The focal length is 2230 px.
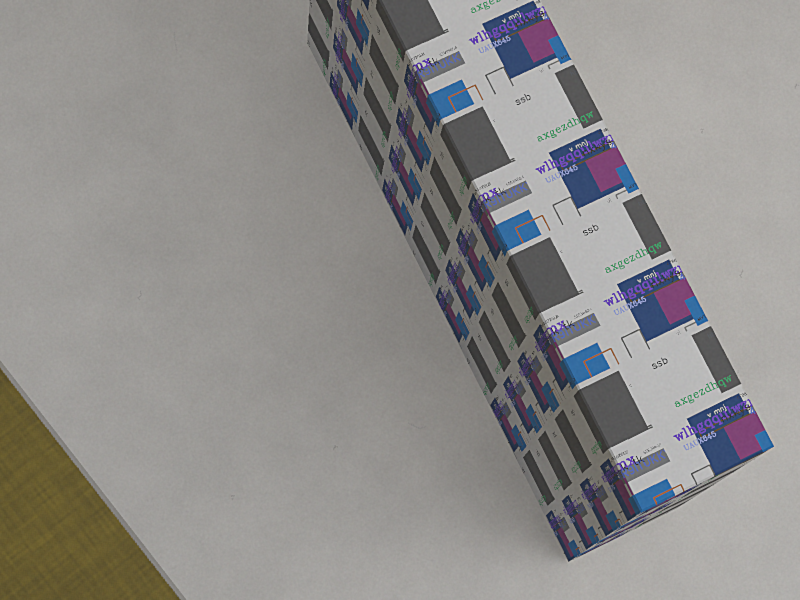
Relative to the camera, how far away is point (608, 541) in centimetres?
103.9

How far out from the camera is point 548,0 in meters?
1.108

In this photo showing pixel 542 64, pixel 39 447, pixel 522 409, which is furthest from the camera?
pixel 39 447

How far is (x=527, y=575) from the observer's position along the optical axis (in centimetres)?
104.9

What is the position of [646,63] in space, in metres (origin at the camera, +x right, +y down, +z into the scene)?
(0.122, -0.117, 1.104)

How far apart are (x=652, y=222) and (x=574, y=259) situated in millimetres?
34

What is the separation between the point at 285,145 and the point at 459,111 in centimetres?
22.5

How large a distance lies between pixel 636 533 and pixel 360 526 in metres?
0.131

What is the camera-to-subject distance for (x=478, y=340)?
101.3cm

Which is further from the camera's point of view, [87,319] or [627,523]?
[87,319]

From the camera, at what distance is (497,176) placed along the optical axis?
2.852 feet

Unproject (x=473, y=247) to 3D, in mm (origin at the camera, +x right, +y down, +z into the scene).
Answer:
(31, -22, 926)

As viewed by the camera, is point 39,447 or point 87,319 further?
point 39,447

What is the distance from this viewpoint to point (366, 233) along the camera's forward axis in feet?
3.537

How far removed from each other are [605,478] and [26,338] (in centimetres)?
31.8

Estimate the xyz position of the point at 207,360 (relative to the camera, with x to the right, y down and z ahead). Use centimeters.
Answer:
(-9.2, 2.9, 106.1)

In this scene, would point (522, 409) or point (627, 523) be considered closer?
point (627, 523)

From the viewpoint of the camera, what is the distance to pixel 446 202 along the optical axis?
0.938m

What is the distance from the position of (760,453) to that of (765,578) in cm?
21.5

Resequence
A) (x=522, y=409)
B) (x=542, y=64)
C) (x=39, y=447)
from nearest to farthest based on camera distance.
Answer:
1. (x=542, y=64)
2. (x=522, y=409)
3. (x=39, y=447)

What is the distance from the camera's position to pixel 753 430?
0.854m

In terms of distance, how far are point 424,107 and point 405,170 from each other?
0.346ft

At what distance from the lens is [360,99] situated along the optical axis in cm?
102.4
